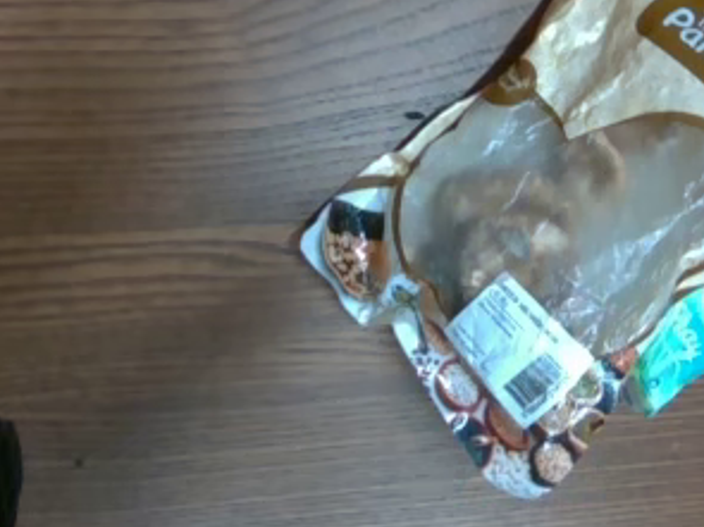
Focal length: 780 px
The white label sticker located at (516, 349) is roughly 5 centimetres across.
